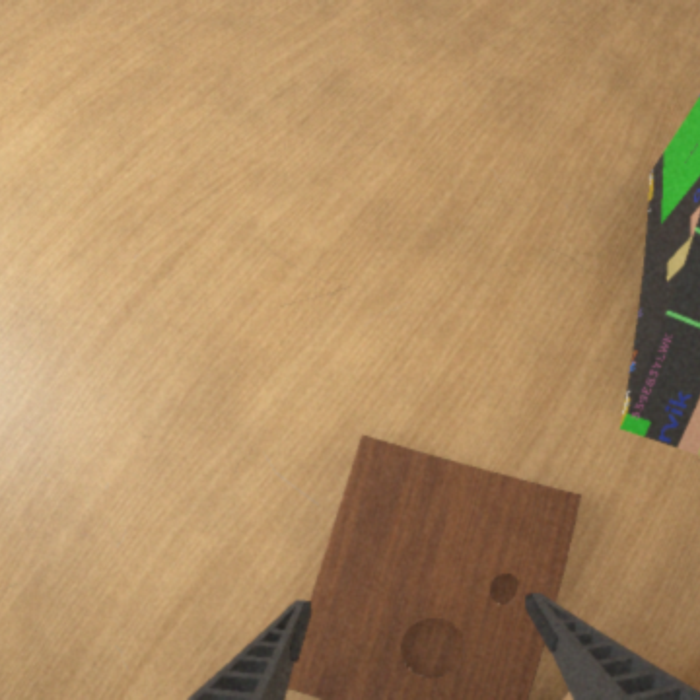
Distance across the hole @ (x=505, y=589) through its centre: 12 mm
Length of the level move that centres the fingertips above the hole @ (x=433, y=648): 21 mm
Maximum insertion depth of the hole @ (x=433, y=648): 4 mm
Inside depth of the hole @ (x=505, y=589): 5 mm
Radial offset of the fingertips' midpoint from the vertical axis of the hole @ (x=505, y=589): 35 mm
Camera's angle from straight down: 21 deg
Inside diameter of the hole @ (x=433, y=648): 24 mm
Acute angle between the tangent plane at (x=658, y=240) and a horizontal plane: 90 deg
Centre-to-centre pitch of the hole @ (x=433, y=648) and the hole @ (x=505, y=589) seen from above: 35 mm
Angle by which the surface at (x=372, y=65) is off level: 0 deg
